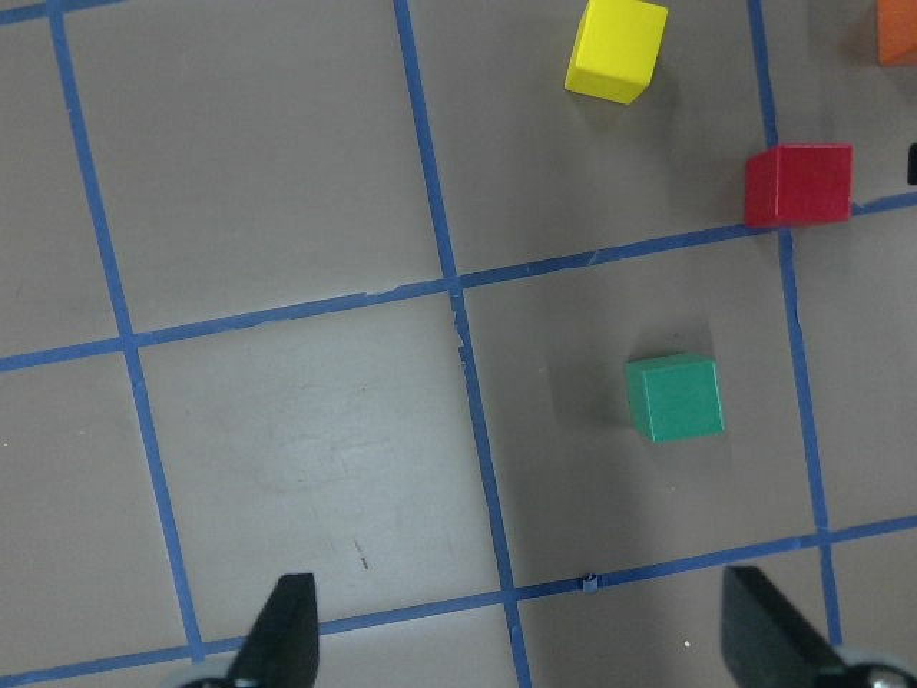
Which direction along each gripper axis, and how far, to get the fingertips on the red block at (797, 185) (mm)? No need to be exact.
You'd move 202 mm to the right, 130 mm up and 287 mm forward.
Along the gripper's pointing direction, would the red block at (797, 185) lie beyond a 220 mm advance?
yes
